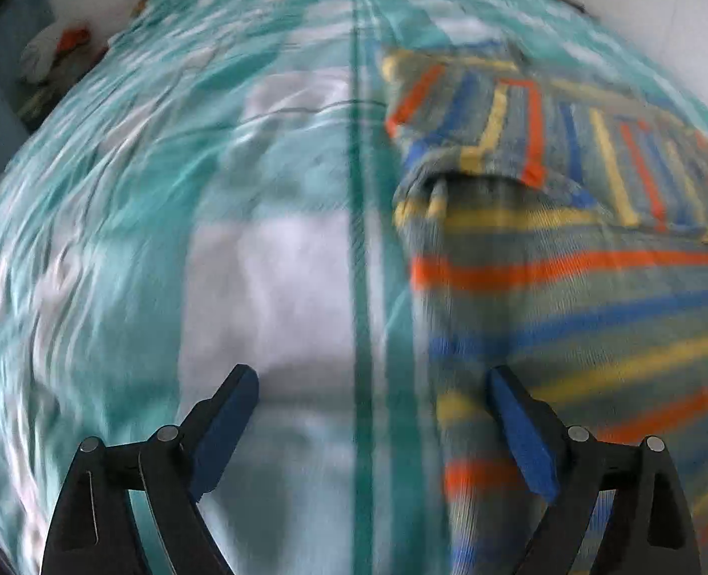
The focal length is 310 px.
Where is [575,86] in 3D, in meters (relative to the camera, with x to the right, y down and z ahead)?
(0.208, -0.193, 0.189)

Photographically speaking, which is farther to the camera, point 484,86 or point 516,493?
point 484,86

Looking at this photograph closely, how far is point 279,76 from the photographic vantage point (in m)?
0.219

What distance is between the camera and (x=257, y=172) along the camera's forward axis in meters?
0.154

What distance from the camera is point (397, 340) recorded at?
4.18 inches

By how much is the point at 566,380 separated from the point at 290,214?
5.35 inches

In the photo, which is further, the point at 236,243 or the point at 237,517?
the point at 236,243

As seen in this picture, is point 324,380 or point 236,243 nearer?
point 324,380

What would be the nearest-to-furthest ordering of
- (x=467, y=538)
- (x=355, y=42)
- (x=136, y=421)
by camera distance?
1. (x=467, y=538)
2. (x=136, y=421)
3. (x=355, y=42)

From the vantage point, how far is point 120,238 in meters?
0.147

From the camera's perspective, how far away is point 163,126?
0.205 meters

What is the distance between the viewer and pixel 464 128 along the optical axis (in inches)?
6.23

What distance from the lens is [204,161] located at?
0.550ft

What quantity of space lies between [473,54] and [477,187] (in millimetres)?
201

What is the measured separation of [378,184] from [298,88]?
0.133 m

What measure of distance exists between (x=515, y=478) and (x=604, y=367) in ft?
0.184

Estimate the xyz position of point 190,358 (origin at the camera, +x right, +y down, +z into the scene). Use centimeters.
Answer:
(-6.7, 2.9, 11.0)

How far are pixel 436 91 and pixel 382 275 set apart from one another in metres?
0.154

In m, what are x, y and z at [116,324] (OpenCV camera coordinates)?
(-0.118, 0.019, 0.119)

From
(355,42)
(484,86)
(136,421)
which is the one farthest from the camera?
(355,42)

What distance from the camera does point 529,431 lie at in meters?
0.070

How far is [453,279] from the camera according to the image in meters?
0.114
